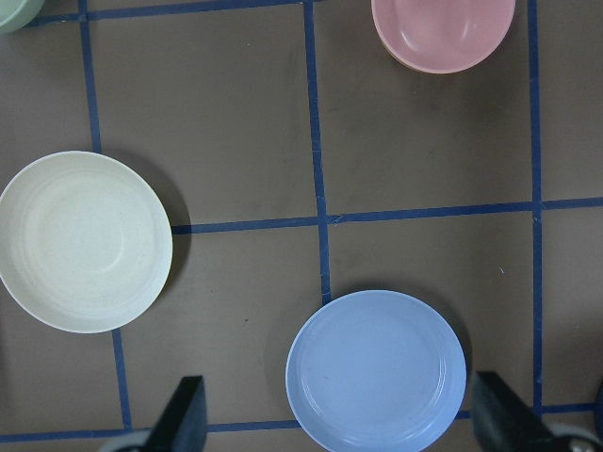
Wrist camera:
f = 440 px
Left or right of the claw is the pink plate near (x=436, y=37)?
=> Right
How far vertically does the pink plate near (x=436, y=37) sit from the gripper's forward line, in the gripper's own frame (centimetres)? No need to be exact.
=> Up by 23 centimetres
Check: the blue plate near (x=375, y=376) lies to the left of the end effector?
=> No
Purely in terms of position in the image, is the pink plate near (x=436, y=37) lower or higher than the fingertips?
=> Higher
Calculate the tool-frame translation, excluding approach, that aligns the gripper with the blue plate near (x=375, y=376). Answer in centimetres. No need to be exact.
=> Right by 7 centimetres; down by 15 centimetres
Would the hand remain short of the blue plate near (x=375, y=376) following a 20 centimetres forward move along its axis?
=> Yes
